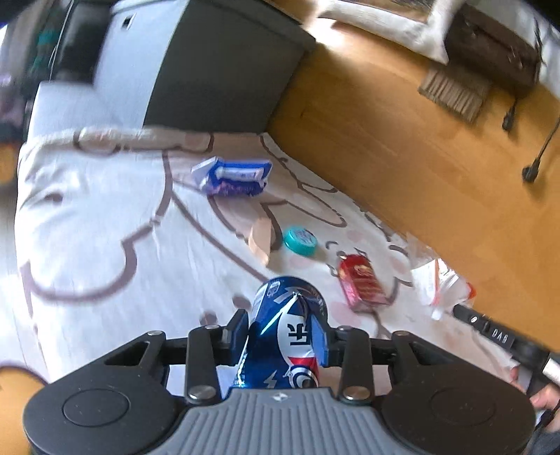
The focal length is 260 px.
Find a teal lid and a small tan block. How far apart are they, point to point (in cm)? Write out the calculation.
Teal lid: pixel (300, 240), depth ~ 36.5 cm
Small tan block: pixel (260, 241), depth ~ 32.7 cm
Gap in the image plane ~ 5.3 cm
Depth gap = 36.5 - 32.7 = 3.8 cm
Total distance = sqrt(gap in the image plane**2 + depth gap**2) = sqrt(5.3**2 + 3.8**2) = 6.5 cm
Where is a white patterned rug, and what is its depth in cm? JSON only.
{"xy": [104, 217], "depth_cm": 24.8}
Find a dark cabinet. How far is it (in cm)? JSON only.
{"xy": [217, 70], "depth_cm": 41.4}
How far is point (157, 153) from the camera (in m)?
0.407
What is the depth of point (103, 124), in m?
0.436
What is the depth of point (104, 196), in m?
0.270
